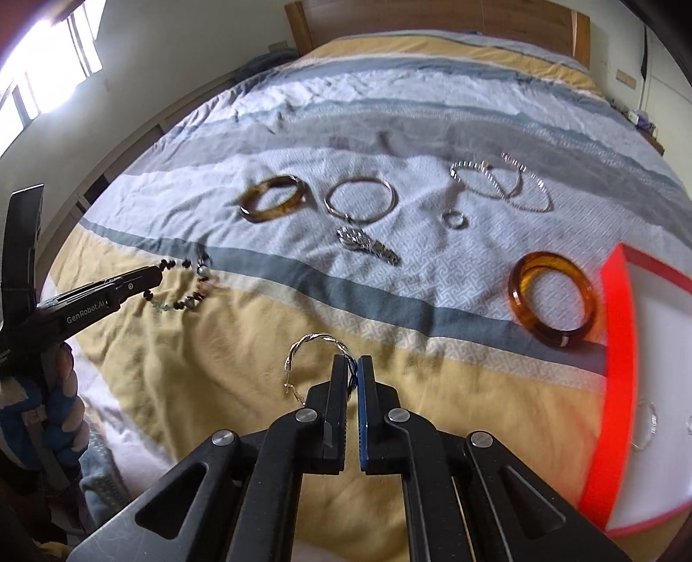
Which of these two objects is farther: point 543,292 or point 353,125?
point 353,125

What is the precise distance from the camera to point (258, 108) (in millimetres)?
551

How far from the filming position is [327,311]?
18.9cm

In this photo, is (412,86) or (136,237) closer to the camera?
(136,237)

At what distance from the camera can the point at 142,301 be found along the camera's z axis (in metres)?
0.227

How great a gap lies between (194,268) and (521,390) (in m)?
0.298

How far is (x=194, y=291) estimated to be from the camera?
22.0cm

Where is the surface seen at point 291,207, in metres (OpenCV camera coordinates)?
(-0.061, -0.088, 0.255)

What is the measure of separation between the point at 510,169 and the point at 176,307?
1.238 feet

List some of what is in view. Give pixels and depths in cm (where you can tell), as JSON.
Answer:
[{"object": "plain silver bangle", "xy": [328, 201]}, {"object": "small ring", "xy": [456, 221]}, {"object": "amber bangle", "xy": [519, 294]}, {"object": "metal watch", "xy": [368, 244], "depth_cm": 21.8}, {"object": "thin ring", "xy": [647, 426]}, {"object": "brown bangle", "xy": [260, 214]}]

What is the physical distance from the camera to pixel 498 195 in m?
0.221

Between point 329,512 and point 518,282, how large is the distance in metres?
0.191

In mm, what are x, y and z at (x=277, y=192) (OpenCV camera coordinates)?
(-84, -115, 278)

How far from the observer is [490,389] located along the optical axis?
5.42 inches

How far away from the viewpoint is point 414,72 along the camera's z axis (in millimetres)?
554

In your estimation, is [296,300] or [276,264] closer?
[296,300]

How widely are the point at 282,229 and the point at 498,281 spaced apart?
7.46 inches

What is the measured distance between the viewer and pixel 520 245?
7.31 inches
